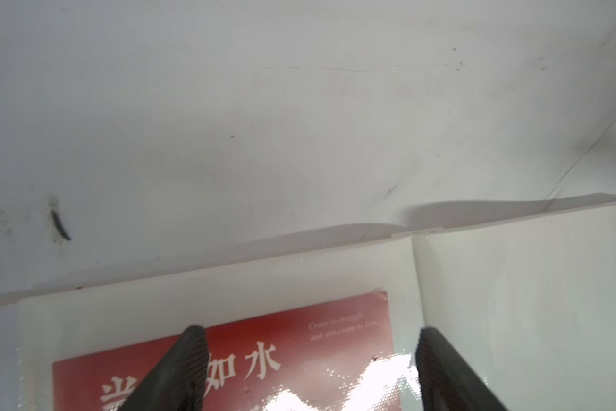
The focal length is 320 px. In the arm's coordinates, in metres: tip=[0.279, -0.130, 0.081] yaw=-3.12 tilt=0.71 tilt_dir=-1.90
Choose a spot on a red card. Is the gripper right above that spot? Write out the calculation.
Red card: pixel (302, 372)
Where the gripper would land: (288, 308)
Gap right in the image ≈ 0.007 m
Gap up in the image ≈ -0.027 m
Image right, in the arm's axes = (cos(yaw), sin(yaw)) = (cos(-3.12), sin(-3.12)) = (-1.000, -0.022)
Image up, in the arm's axes = (-sin(yaw), cos(yaw)) = (0.022, -1.000)
Move = gap right * image right + gap up * image up = 0.007 * (-1.000, -0.022) + (-0.027) * (0.022, -1.000) = (-0.008, 0.027) m
Target = tip + move = (0.279, -0.130) + (-0.008, 0.027) = (0.271, -0.103) m
Distance to move = sqrt((-0.008)^2 + 0.027^2) = 0.028 m
Lined up (within 0.02 m)? 0.028 >= 0.02, so no
